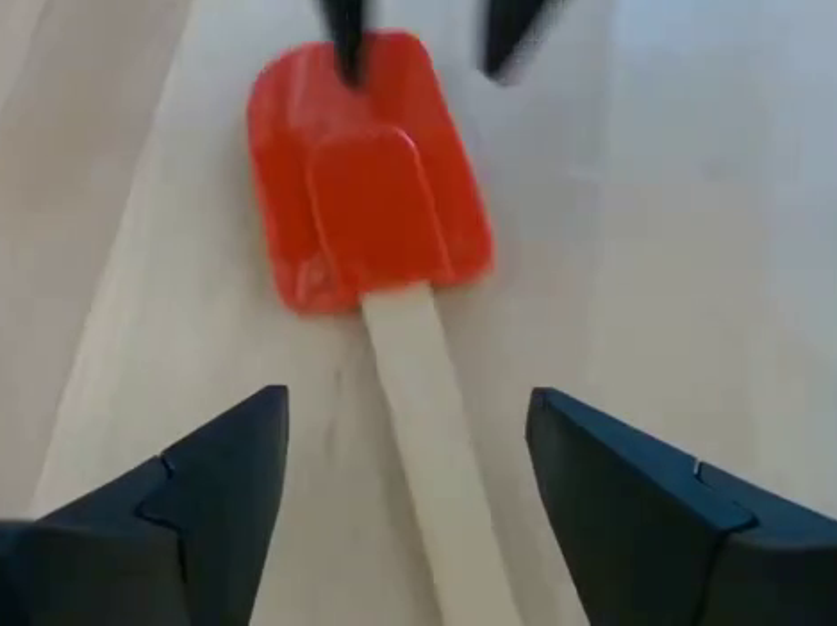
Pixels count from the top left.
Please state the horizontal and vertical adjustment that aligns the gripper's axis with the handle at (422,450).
right by 0.3 inches, down by 1.3 inches
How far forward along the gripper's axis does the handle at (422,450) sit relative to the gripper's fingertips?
1.5 inches
